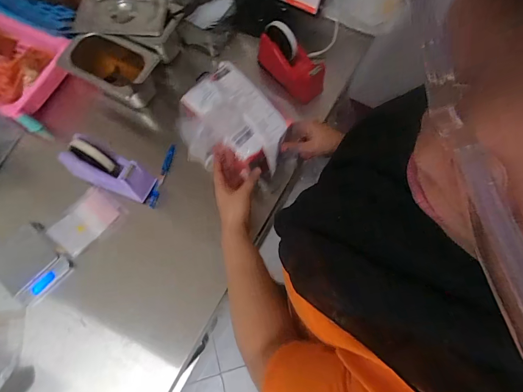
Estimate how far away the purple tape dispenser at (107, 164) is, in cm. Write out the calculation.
Opposite edges: (62, 151), (149, 195)
Actual span parallel to the image plane ≈ 17.9 cm
Span in pixels = √((149 − 62)² + (195 − 151)²) = 97 px
Focal length ≈ 320 px
Depth = focal length × actual span / span in pixels = 320 × 17.9 / 97 = 59.1 cm
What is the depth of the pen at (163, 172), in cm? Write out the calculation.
Opposite edges: (174, 144), (149, 207)
Actual span parallel to the image plane ≈ 13.7 cm
Span in pixels = √((174 − 149)² + (207 − 144)²) = 68 px
Depth = focal length × actual span / span in pixels = 320 × 13.7 / 68 = 64.5 cm
